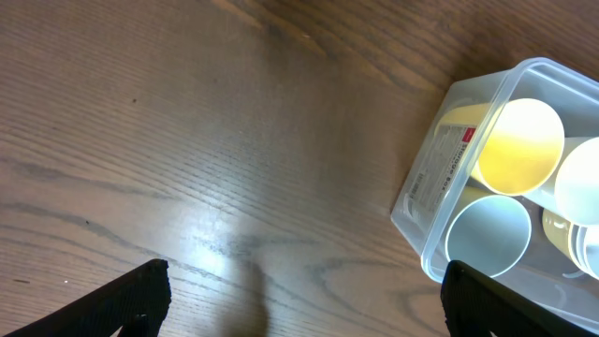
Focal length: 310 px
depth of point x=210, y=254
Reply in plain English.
The distance from the camera to point x=210, y=254 comes out to 32.0 cm.
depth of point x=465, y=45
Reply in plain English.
The distance from the camera to point x=465, y=45 comes out to 30.2 cm.
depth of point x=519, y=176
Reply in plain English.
The distance from the camera to point x=519, y=176 comes out to 25.2 cm.
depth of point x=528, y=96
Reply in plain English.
The distance from the camera to point x=528, y=96 comes out to 24.7 cm.
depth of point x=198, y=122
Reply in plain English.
The distance from the camera to point x=198, y=122 comes out to 28.9 cm.
